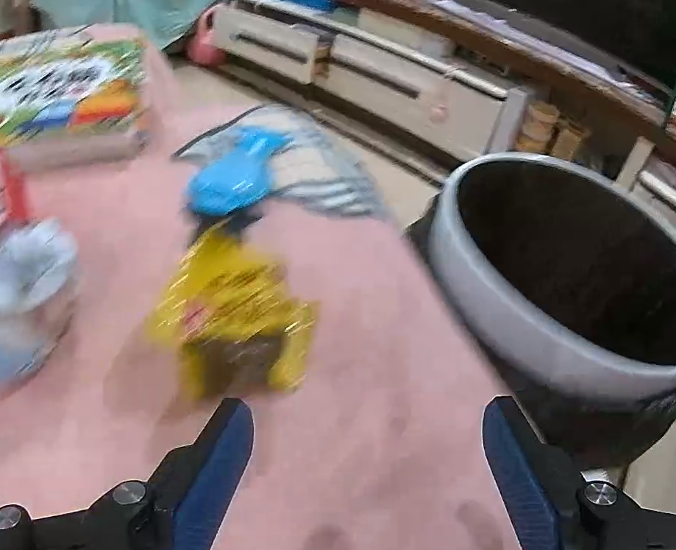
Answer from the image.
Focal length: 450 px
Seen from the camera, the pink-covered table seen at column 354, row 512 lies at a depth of 144 millimeters.
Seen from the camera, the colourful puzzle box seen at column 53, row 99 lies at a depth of 275 millimeters.
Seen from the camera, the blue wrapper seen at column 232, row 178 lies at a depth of 250 millimeters.
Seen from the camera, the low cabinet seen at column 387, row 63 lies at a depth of 1237 millimeters.
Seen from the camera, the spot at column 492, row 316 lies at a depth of 206 millimeters.
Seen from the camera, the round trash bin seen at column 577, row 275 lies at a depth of 346 millimeters.
